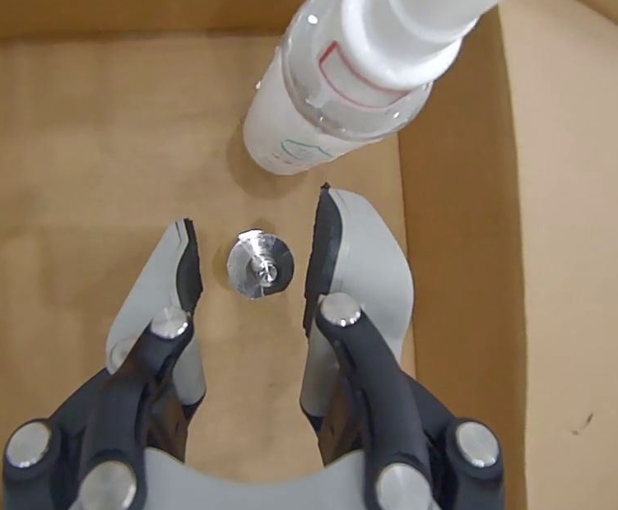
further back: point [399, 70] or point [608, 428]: Point [608, 428].
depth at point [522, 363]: 154 millimetres.
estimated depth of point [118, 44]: 162 millimetres.
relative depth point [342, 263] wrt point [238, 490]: 43 millimetres.
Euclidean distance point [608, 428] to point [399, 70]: 218 millimetres.
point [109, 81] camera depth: 163 millimetres.
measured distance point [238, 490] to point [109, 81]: 173 millimetres.
